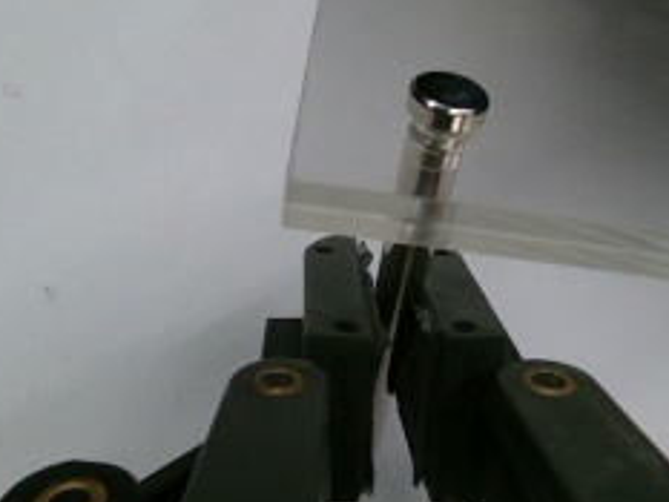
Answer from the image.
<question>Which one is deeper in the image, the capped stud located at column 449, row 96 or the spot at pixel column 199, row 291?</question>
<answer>the spot at pixel column 199, row 291</answer>
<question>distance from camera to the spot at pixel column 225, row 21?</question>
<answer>18.4 cm</answer>
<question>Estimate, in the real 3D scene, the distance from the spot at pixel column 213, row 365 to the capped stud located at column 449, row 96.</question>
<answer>7.0 cm</answer>
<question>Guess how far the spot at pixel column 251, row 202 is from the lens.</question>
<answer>14.6 cm</answer>
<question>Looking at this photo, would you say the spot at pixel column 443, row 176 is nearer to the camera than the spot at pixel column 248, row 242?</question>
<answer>yep</answer>
